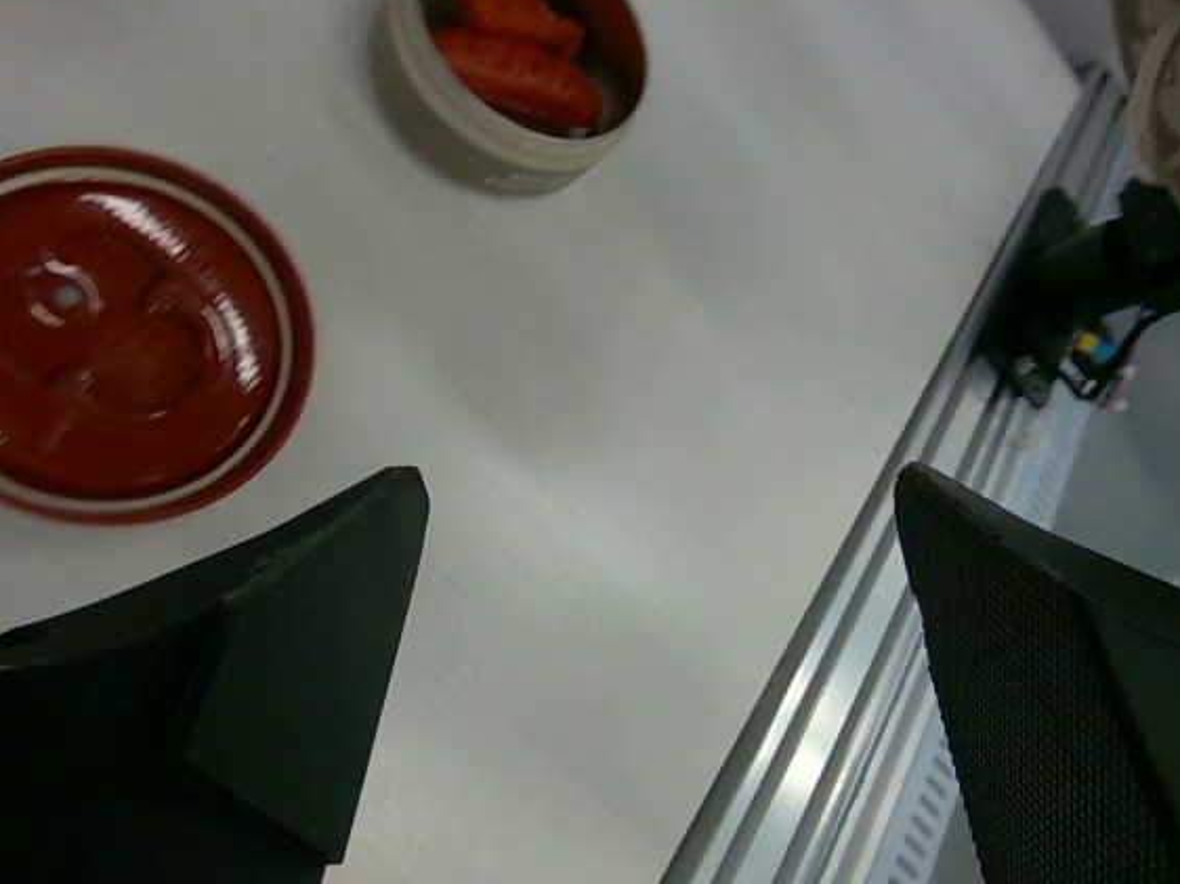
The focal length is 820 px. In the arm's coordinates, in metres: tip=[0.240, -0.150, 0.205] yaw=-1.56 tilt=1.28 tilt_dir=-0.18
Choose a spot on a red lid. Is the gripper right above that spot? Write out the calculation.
Red lid: pixel (139, 332)
Where the gripper would land: (381, 587)
Offset right in the image ≈ -0.092 m
Offset up in the image ≈ 0.072 m
Image right, in the arm's axes = (cos(yaw), sin(yaw)) = (cos(-1.56), sin(-1.56)) = (0.011, -1.000)
Image up, in the arm's axes = (-sin(yaw), cos(yaw)) = (1.000, 0.011)
Move = offset right × image right + offset up × image up = -0.092 × (0.011, -1.000) + 0.072 × (1.000, 0.011) = (0.071, 0.093) m
Goal = tip + move = (0.240, -0.150) + (0.071, 0.093) = (0.311, -0.057) m
Length of the move = √(0.071² + 0.093²) = 0.117 m
Lined up (within 0.02 m)? 0.117 ≥ 0.02, so no
